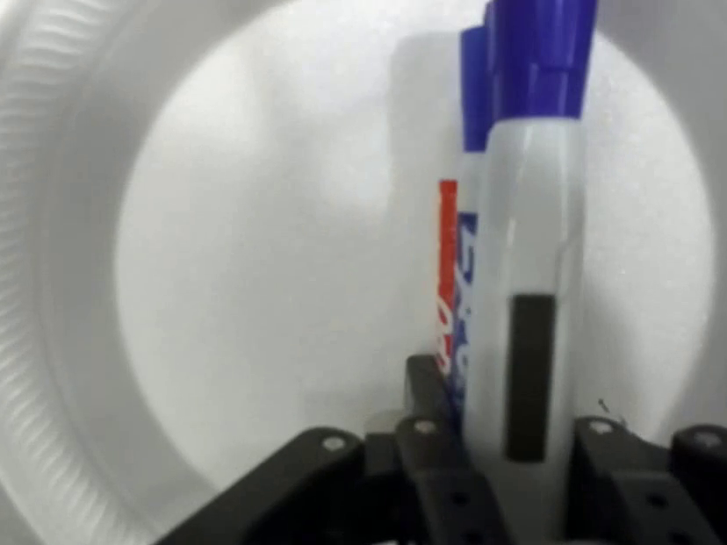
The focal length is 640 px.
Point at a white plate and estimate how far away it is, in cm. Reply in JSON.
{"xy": [197, 152], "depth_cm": 16.0}
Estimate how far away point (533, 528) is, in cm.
12.4
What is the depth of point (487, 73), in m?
0.122
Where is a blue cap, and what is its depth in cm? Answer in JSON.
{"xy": [541, 27], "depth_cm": 10.9}
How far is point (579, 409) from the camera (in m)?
0.170
